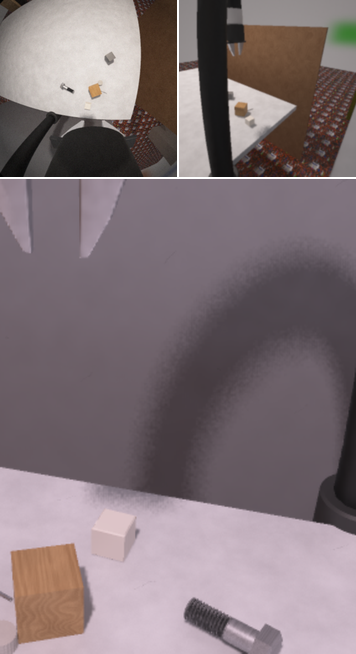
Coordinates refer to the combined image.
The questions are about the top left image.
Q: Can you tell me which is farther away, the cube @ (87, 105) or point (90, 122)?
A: Point (90, 122).
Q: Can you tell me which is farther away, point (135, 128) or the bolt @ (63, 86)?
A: Point (135, 128).
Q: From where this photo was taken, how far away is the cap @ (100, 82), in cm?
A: 41.0 cm.
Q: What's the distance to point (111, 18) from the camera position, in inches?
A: 13.7 in.
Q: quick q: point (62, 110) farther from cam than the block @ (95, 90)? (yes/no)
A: Yes.
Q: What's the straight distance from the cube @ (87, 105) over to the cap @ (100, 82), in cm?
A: 14.1 cm.
